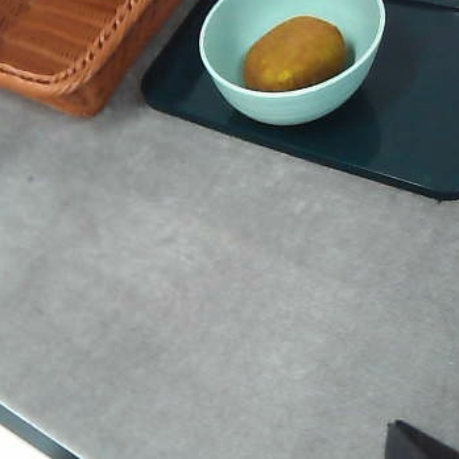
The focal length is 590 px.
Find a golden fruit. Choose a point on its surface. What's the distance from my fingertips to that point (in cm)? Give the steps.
Where the fingertips would meet: at (172, 441), depth ~ 12.3 cm
Golden fruit: at (296, 53), depth ~ 39.4 cm
Forward = object depth - fingertip depth = 39.4 - 12.3 = 27.1 cm
Right of the fingertips ~ 8.4 cm
Down from the fingertips ~ -19.2 cm
Distance = sqrt(forward**2 + right**2 + down**2) = sqrt(27.1**2 + 8.4**2 + (-19.2)**2) = 34.3 cm
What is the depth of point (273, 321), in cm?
37.1
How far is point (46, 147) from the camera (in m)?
0.489
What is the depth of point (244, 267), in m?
0.393
